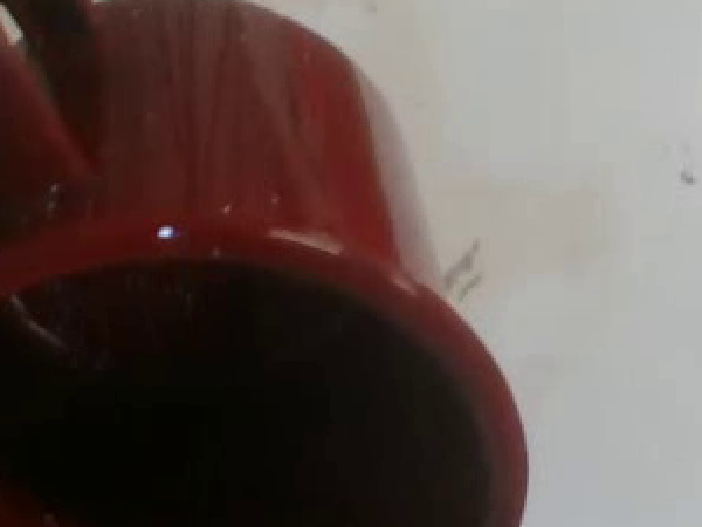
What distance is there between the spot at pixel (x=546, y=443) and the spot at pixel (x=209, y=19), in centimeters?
28.5 cm
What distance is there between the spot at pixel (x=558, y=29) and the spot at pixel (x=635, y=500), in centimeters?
19.6 cm
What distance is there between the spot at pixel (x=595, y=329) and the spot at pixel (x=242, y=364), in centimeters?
25.9 cm
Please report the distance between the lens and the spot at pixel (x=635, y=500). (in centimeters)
48.3 cm
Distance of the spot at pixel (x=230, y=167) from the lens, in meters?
0.196 m
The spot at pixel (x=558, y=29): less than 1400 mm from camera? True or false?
True
